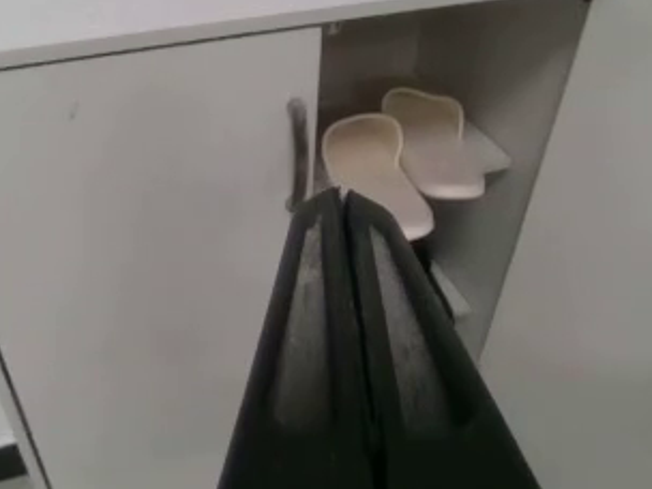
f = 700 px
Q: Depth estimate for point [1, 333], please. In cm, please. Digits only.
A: 44.9
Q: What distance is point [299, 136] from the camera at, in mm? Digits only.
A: 448
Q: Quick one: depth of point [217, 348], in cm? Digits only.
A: 55.3
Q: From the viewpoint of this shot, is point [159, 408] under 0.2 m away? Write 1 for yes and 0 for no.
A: 0
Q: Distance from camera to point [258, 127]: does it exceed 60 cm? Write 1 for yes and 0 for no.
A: 0
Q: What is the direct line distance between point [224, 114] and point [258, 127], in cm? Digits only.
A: 2.6
